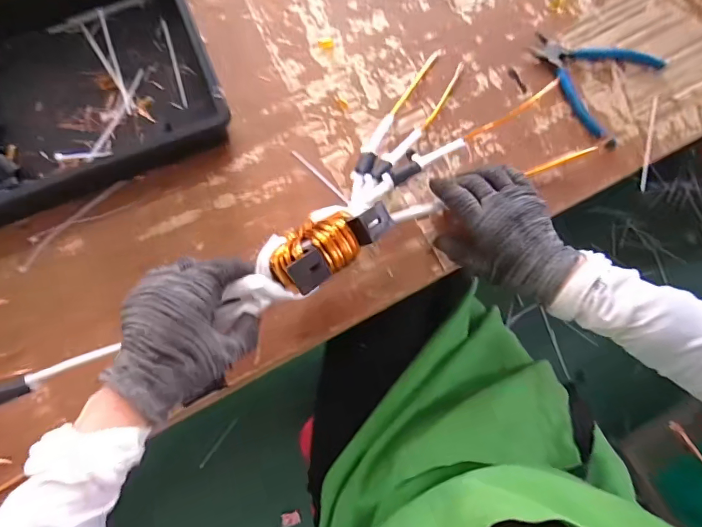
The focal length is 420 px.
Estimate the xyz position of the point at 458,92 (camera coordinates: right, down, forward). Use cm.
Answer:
(12.4, -19.6, 48.8)

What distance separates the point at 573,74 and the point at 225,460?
1111 millimetres

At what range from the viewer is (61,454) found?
0.898 feet

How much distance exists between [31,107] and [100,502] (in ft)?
1.47

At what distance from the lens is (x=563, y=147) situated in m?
0.47

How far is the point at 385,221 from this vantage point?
0.35m

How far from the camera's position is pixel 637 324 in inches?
14.00

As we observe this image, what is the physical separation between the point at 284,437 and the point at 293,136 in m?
0.90

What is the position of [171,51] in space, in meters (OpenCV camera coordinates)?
(-0.212, -0.251, 0.501)

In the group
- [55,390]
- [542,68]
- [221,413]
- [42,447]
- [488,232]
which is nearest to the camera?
[42,447]

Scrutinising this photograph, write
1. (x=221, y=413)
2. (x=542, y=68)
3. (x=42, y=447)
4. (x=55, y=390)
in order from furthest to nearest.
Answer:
(x=221, y=413), (x=542, y=68), (x=55, y=390), (x=42, y=447)

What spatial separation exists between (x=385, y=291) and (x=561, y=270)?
17.1 centimetres

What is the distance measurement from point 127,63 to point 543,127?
48.5 centimetres

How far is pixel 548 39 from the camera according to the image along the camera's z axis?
50.2cm

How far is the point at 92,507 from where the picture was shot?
0.27 meters

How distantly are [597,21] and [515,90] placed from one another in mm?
133

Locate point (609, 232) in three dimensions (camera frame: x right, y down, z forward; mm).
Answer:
(742, -88, 1217)

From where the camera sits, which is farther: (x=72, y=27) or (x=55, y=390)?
(x=72, y=27)

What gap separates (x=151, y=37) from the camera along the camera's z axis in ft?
1.65

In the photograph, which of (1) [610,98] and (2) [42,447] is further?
(1) [610,98]

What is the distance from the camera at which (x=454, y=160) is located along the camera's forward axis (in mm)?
475

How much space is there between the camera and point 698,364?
0.35 meters
